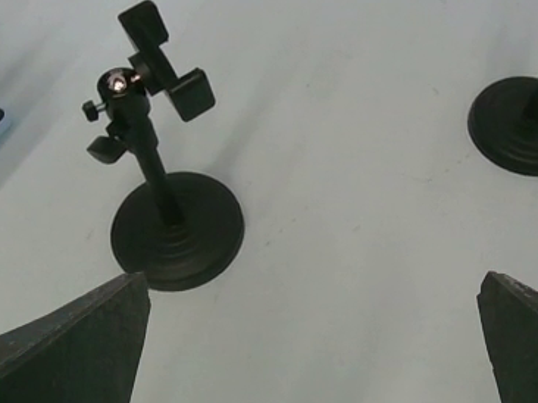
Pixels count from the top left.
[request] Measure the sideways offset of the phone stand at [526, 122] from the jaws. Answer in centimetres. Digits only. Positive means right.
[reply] +19.5
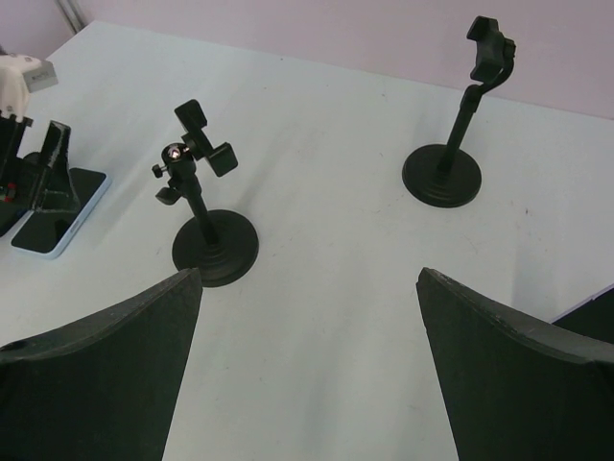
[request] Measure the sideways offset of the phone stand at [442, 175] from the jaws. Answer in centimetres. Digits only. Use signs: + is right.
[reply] +18.9
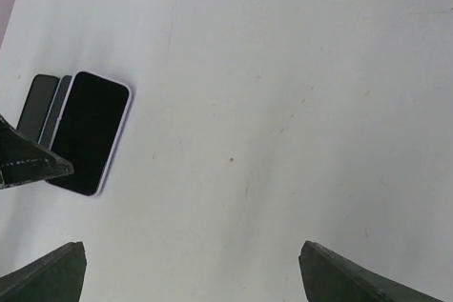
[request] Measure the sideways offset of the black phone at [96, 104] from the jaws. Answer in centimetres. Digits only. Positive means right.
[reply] -12.6
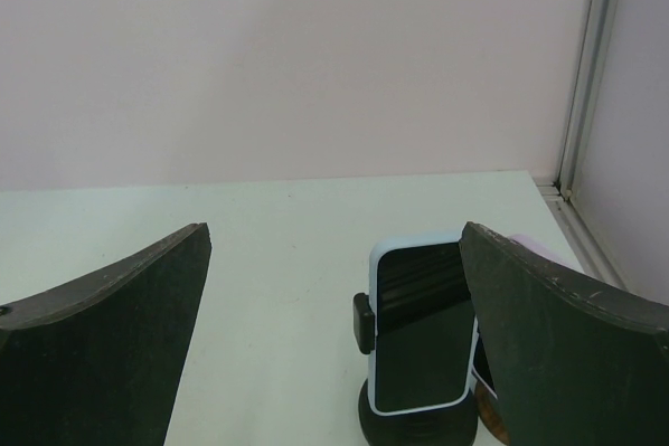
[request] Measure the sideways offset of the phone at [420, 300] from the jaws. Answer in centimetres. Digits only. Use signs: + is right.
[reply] +5.4
